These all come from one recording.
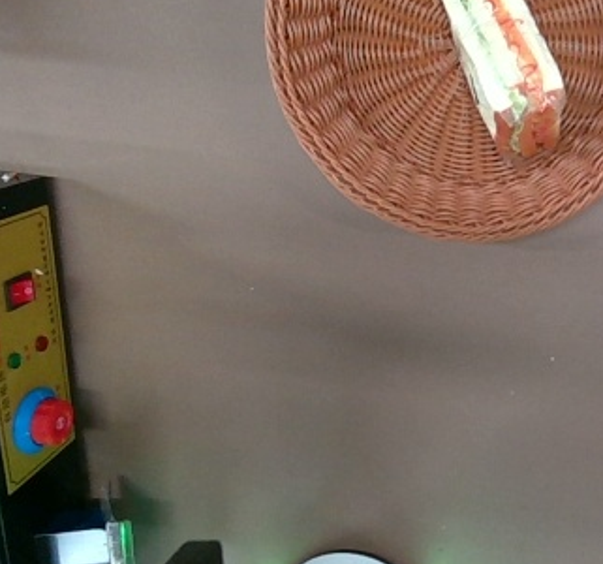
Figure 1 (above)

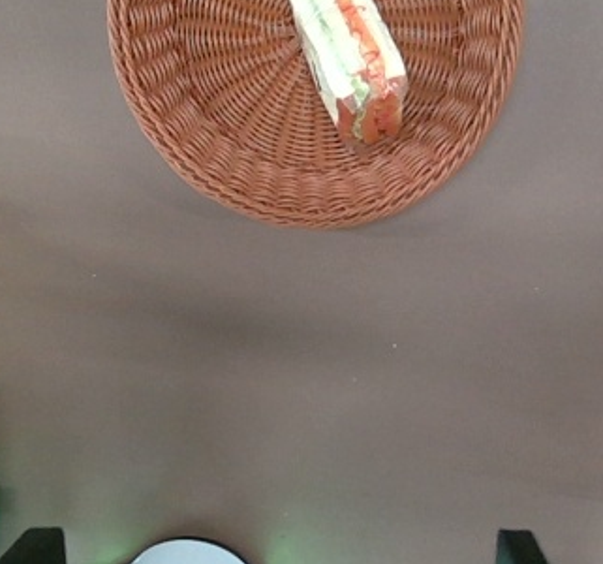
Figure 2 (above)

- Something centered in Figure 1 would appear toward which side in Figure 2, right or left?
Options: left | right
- left
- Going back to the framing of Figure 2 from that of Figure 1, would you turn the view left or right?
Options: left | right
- right
